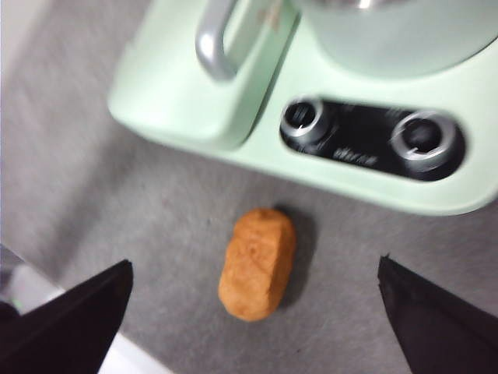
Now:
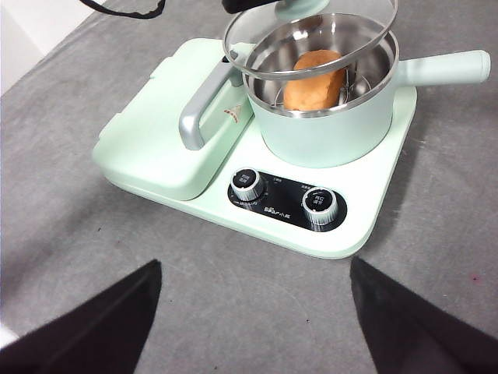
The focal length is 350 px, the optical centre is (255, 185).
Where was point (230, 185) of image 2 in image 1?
[283, 125]
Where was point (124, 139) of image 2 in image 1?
[140, 77]
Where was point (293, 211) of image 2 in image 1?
[380, 152]
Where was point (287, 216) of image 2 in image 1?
[371, 159]
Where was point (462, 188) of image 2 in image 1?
out of view
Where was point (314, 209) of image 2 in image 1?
[416, 149]
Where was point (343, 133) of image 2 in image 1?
[461, 15]
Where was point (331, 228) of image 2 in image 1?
[446, 173]
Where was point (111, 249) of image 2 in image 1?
[160, 210]
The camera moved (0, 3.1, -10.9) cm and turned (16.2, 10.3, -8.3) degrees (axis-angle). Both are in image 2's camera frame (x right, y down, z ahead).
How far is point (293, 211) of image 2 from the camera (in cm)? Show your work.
Same point in image 1: (380, 152)
Lens distortion: small
Corrected for the turn = (380, 152) rotated by (-16.2, -10.3, 8.3) degrees = (310, 265)
Disparity in y = 265 - 211 = 54 px
Pixels from centre = 265 - 185 = 80 px
Depth = (focal length * move down - pixels from centre * move ahead) / disparity = (350 * 3.1 - 80 * (-10.9)) / 54 = (1085 - (-872)) / 54 = 1957 / 54 = 36.2 cm
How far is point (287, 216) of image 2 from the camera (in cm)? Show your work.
Same point in image 1: (371, 159)
Lens distortion: small
Corrected for the turn = (371, 159) rotated by (-16.2, -10.3, 8.3) degrees = (302, 270)
Disparity in y = 270 - 216 = 54 px
Pixels from centre = 270 - 185 = 85 px
Depth = (focal length * move down - pixels from centre * move ahead) / disparity = (350 * 3.1 - 85 * (-10.9)) / 54 = (1085 - (-926.5)) / 54 = 2011.5 / 54 = 37.2 cm
